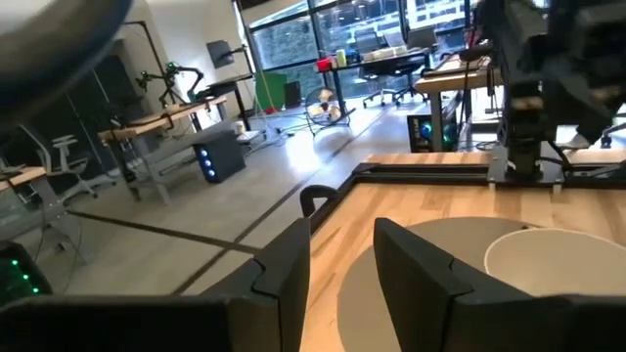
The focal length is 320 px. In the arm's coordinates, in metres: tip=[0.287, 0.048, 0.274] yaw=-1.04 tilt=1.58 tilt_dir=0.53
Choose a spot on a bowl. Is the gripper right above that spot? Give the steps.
Bowl: pixel (558, 264)
Spot straight below the gripper: below the picture
Error right in the picture ≈ 0.223 m
Error up in the picture ≈ 0.212 m
Picture right, in the arm's axes = (cos(yaw), sin(yaw)) = (cos(-1.04), sin(-1.04)) = (0.506, -0.862)
Picture up, in the arm's axes = (-sin(yaw), cos(yaw)) = (0.862, 0.506)
Move = error right * picture right + error up * picture up = 0.223 * (0.506, -0.862) + 0.212 * (0.862, 0.506) = (0.296, -0.085) m
New position = tip + move = (0.287, 0.048) + (0.296, -0.085) = (0.583, -0.037) m
Length of the move = sqrt(0.296^2 + (-0.085)^2) = 0.308 m
Lined up (within 0.02 m)? 0.308 >= 0.02, so no
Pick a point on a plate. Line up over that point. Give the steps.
Plate: pixel (360, 305)
Spot straight below the gripper: below the picture
Error right in the picture ≈ -0.013 m
Error up in the picture ≈ 0.272 m
Picture right, in the arm's axes = (cos(yaw), sin(yaw)) = (cos(-1.04), sin(-1.04)) = (0.506, -0.862)
Picture up, in the arm's axes = (-sin(yaw), cos(yaw)) = (0.862, 0.506)
Move = error right * picture right + error up * picture up = -0.013 * (0.506, -0.862) + 0.272 * (0.862, 0.506) = (0.228, 0.149) m
New position = tip + move = (0.287, 0.048) + (0.228, 0.149) = (0.515, 0.197) m
Length of the move = sqrt(0.228^2 + 0.149^2) = 0.272 m
Lined up before the move (within 0.02 m)? 0.272 >= 0.02, so no
